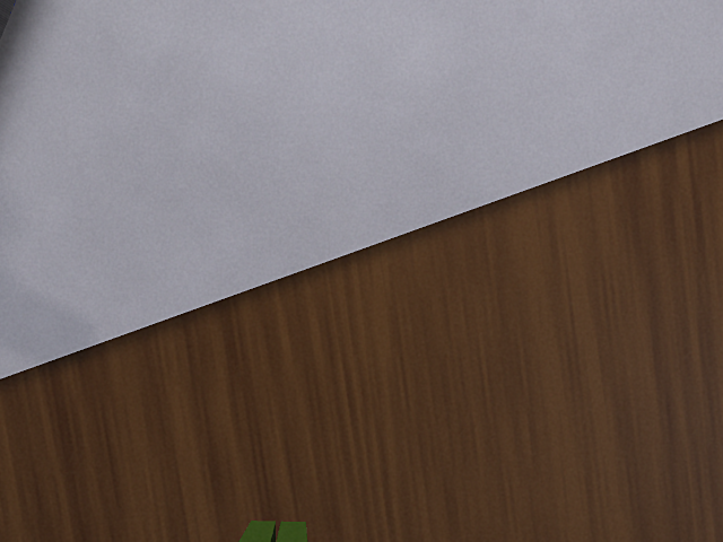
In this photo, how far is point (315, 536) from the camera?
7.52 inches

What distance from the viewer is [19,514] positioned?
0.616 ft

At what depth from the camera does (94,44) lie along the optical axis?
17.7cm

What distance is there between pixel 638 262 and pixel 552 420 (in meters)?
0.048

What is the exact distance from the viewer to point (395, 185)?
0.182 metres

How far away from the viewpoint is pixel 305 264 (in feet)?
0.599

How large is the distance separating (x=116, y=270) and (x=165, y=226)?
18mm

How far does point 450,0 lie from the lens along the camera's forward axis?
0.179 m

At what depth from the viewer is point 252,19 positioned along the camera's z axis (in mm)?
178

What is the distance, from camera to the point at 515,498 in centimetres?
19.2

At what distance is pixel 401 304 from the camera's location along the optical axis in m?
0.187

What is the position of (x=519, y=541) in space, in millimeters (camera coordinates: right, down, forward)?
(43, 75, 193)

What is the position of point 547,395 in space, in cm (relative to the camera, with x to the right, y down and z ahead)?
(5.0, 3.4, 19.0)

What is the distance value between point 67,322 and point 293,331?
0.061 meters

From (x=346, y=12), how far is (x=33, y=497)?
0.156 meters

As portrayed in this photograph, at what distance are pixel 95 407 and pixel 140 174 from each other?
65mm

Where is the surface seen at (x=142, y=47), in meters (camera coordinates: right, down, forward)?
(-0.057, -0.058, 0.177)

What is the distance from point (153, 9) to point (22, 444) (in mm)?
123
